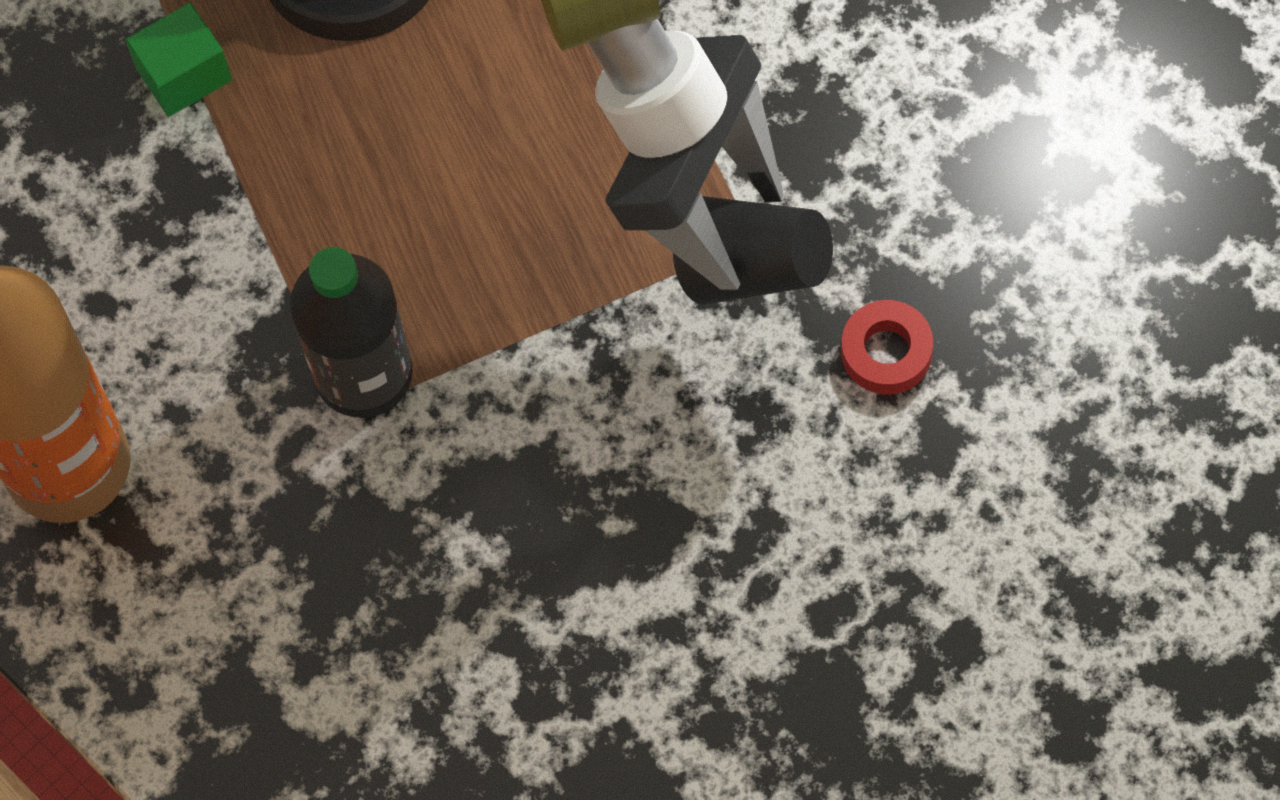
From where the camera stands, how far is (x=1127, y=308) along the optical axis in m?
2.429

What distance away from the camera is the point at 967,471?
2390mm

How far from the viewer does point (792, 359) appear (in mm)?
2425

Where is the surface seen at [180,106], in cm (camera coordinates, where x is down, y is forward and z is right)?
(-20.7, 250.6, -32.5)

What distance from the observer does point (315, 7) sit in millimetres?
2499

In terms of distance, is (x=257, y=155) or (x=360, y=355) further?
(x=257, y=155)

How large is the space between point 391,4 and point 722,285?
1.195ft

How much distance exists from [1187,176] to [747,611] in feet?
1.444

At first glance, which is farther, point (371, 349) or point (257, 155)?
point (257, 155)

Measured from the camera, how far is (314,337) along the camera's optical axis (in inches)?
90.82

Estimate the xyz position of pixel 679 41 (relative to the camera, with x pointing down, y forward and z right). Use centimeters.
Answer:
(-22.5, 222.9, 2.5)

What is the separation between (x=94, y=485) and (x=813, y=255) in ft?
1.651

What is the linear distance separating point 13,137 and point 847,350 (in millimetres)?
613

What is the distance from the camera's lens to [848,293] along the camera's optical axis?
2.441 meters

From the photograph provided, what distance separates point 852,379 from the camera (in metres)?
2.417

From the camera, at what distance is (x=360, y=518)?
239.5 cm
